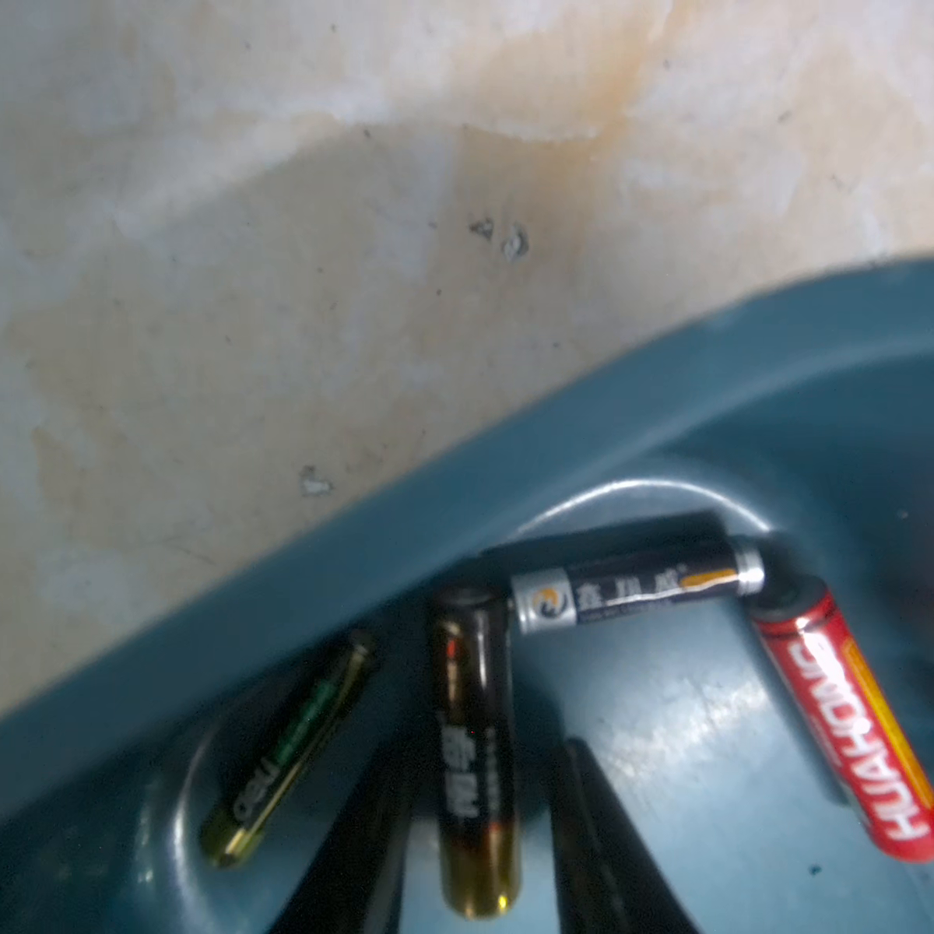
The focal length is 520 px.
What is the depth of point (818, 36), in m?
0.09
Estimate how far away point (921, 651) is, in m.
0.09
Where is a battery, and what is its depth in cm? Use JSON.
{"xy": [479, 696], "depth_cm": 8.7}
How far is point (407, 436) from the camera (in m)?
0.10
